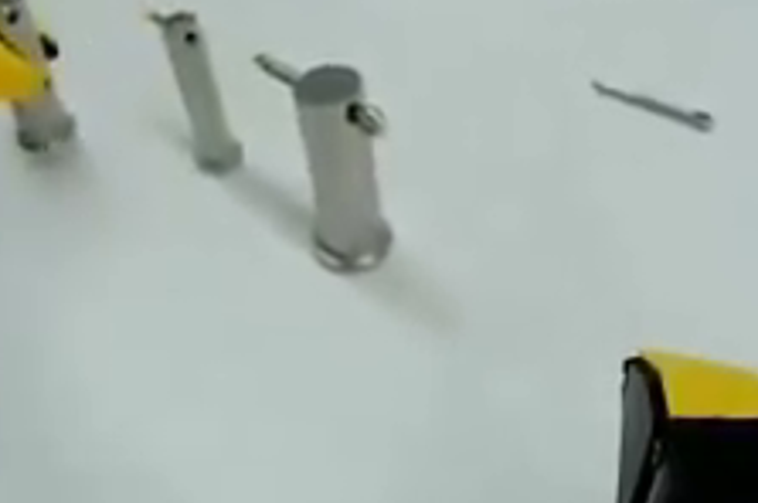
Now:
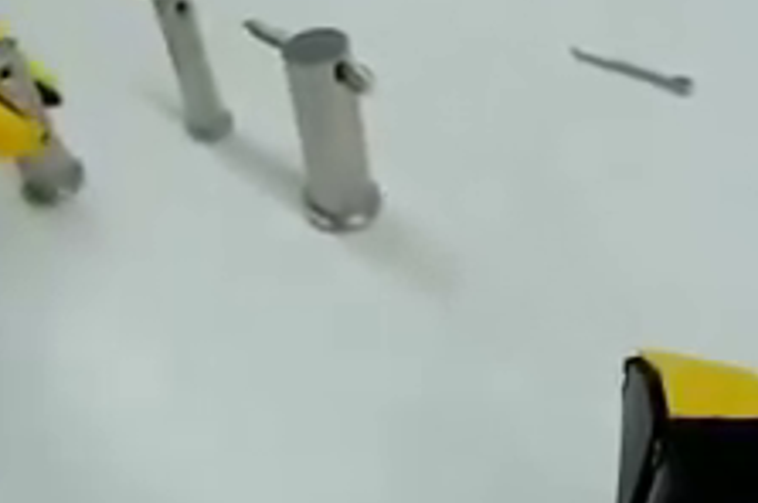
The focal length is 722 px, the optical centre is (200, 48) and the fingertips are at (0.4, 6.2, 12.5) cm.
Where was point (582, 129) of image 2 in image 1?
[595, 159]
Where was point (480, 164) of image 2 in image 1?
[494, 201]
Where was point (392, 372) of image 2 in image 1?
[399, 415]
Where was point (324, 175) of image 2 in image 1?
[334, 214]
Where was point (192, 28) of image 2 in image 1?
[201, 58]
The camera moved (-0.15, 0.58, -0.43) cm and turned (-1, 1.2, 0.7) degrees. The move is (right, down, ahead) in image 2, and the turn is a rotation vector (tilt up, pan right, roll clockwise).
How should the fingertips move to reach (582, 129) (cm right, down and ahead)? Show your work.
Match in image 1: (595, 159)
Lens distortion: too large to triangulate
Depth by eye ≈ 23.0 cm
Right of the camera ≈ 13.5 cm
Down from the camera ≈ 2.9 cm
Offset = (right, down, depth) - fingertips = (13.5, 2.9, 23.0) - (0.4, 6.2, 12.5) = (13.1, -3.3, 10.5) cm
Between the fingers? no
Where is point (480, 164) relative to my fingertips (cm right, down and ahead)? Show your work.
Match in image 1: (494, 201)
Lens distortion: too large to triangulate
Depth by eye ≈ 23.1 cm
Right of the camera ≈ 9.6 cm
Down from the camera ≈ 4.0 cm
Offset = (right, down, depth) - fingertips = (9.6, 4.0, 23.1) - (0.4, 6.2, 12.5) = (9.2, -2.2, 10.6) cm
Between the fingers? no
